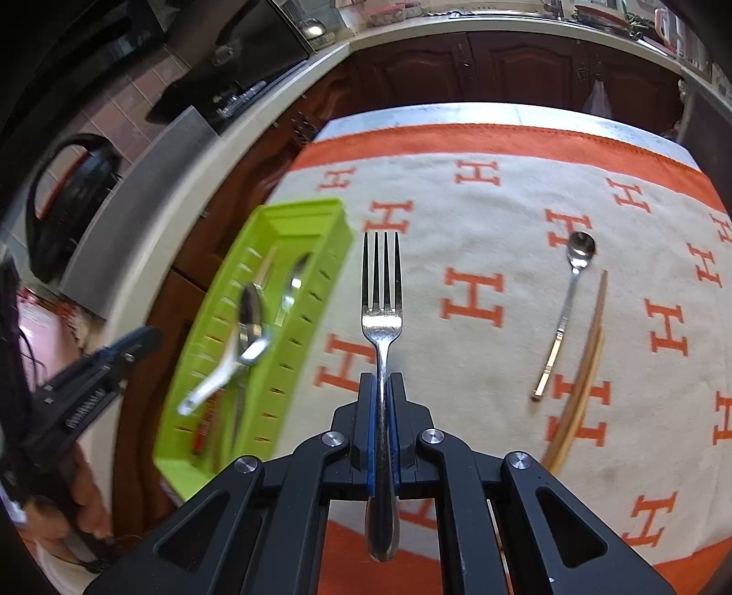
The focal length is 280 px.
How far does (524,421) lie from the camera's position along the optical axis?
0.508ft

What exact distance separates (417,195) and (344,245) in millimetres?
93

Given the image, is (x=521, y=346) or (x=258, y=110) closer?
(x=521, y=346)

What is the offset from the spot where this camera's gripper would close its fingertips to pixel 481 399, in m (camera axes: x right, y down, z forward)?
(0.067, 0.019, 0.042)

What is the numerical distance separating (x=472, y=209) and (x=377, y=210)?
9.7 cm

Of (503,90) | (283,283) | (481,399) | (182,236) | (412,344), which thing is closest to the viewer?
(481,399)

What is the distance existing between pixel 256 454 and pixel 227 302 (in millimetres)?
156

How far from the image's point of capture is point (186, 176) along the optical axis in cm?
32.5

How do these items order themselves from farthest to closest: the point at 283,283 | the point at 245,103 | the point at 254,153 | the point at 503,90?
the point at 503,90 → the point at 245,103 → the point at 254,153 → the point at 283,283

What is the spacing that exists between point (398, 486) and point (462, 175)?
0.286 m

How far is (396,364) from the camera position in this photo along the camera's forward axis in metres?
0.201

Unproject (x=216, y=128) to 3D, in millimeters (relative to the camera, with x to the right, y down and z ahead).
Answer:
(-318, -363, 389)

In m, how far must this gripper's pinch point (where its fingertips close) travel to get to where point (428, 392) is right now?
0.067

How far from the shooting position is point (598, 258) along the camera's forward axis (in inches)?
6.95

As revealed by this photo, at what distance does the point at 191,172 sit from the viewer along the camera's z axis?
328 mm

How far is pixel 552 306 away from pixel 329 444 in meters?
0.180

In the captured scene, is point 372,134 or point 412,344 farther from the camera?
point 372,134

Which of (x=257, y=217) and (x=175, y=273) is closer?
(x=257, y=217)

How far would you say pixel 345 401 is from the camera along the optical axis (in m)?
0.202

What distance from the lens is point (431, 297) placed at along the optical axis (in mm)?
214

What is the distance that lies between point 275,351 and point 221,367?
9.8cm

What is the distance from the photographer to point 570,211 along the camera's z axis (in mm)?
202

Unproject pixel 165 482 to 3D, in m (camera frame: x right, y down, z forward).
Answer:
(-0.245, 0.193, 0.208)

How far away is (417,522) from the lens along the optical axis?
147mm

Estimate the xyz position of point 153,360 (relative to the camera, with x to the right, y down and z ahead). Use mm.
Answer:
(-306, 63, 288)

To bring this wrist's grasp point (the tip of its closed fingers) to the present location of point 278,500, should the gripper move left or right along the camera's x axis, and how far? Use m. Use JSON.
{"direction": "left", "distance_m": 0.025}

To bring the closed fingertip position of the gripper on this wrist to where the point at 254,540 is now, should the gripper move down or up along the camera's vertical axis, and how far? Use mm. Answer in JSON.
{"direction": "down", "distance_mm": 21}
